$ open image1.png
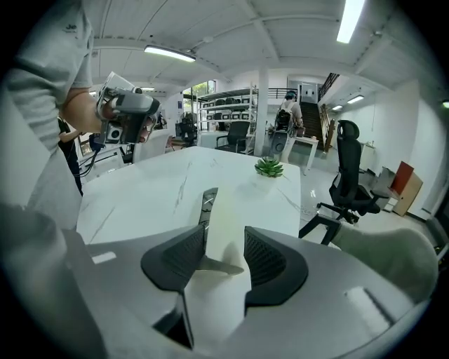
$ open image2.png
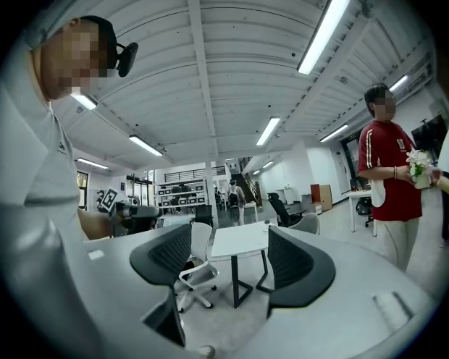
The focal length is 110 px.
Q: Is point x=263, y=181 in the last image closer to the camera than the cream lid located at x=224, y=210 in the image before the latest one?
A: no
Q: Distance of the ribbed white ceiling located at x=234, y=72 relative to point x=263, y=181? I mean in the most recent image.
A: approx. 648.9 centimetres
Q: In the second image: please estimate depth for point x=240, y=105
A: approx. 194.8 centimetres
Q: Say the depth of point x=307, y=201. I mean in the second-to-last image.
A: approx. 129.6 centimetres
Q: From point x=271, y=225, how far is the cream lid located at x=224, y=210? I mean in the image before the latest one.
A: approx. 9.1 centimetres
